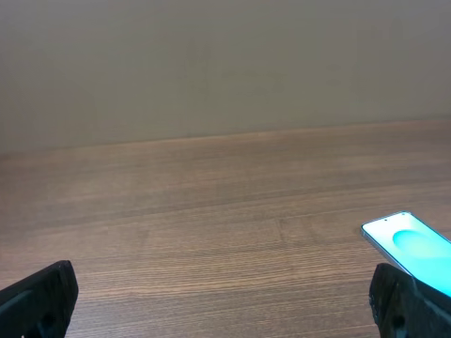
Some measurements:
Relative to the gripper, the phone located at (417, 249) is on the right.
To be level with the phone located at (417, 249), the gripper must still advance 17.1 centimetres.
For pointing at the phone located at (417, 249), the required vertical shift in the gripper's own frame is down.
